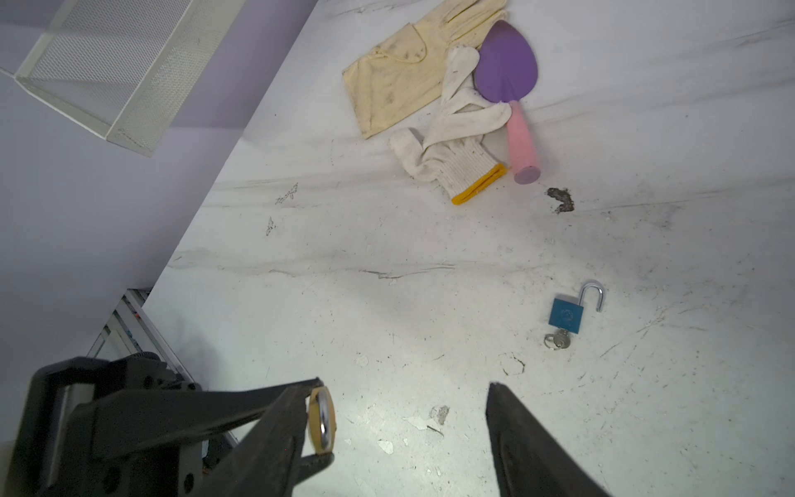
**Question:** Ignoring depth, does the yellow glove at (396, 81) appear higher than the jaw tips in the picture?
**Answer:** Yes.

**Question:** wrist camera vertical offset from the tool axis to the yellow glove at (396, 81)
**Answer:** 9.8 centimetres up.

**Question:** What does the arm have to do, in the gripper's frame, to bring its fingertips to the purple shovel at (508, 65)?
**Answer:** 15.0 centimetres to the right, 11.4 centimetres up, 34.1 centimetres forward.

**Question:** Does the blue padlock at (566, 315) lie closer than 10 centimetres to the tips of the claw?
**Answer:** No.

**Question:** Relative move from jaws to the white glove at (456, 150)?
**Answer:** 8.3 centimetres to the right, 2.6 centimetres up, 29.5 centimetres forward.

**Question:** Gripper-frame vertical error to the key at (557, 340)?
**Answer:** 11.1 centimetres down.

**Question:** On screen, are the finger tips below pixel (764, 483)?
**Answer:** No.

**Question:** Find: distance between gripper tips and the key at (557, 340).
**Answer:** Approx. 23.5 centimetres.

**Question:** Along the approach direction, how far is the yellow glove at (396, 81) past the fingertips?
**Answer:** Approx. 40.6 centimetres.

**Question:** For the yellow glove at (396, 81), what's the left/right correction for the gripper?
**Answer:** 1.1 centimetres to the right.

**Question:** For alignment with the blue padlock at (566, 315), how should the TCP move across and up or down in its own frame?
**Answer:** 16.6 centimetres to the right, 9.0 centimetres down.

